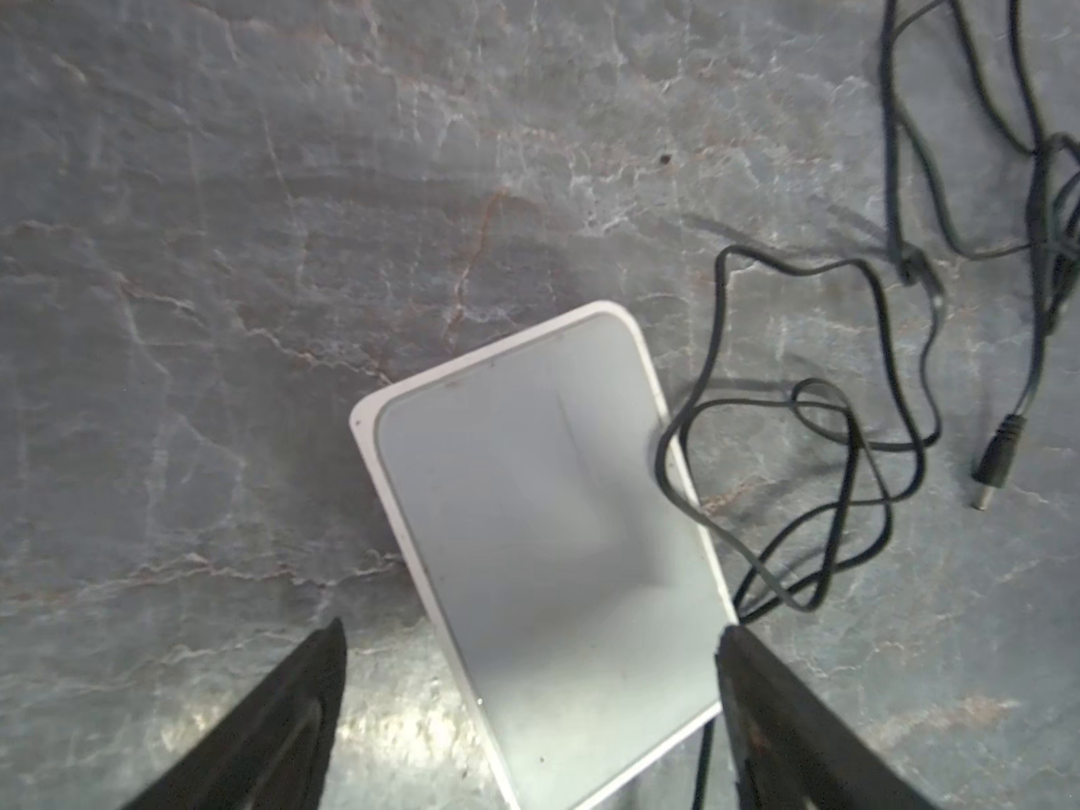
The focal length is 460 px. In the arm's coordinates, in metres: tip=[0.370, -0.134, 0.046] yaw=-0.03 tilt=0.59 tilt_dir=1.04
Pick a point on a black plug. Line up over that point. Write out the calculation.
Black plug: pixel (1000, 453)
Where the gripper would land: (502, 640)
Gap right in the image ≈ 0.196 m
Gap up in the image ≈ 0.036 m
Image right, in the arm's axes = (cos(yaw), sin(yaw)) = (cos(-0.03), sin(-0.03)) = (1.000, -0.030)
Image up, in the arm's axes = (-sin(yaw), cos(yaw)) = (0.030, 1.000)
Move = gap right × image right + gap up × image up = 0.196 × (1.000, -0.030) + 0.036 × (0.030, 1.000) = (0.197, 0.030) m
New position = tip + move = (0.370, -0.134) + (0.197, 0.030) = (0.567, -0.104) m
Length of the move = √(0.197² + 0.030²) = 0.199 m
Lined up to begin with (within 0.02 m)? 0.199 ≥ 0.02, so no
